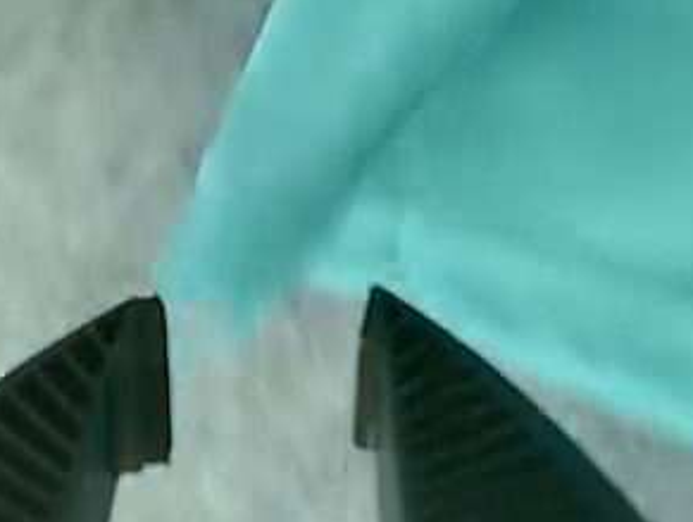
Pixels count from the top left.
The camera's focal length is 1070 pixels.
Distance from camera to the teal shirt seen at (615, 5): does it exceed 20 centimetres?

No.

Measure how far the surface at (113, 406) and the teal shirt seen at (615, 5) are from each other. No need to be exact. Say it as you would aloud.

Nine centimetres.

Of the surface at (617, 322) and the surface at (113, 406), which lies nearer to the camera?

The surface at (113, 406).

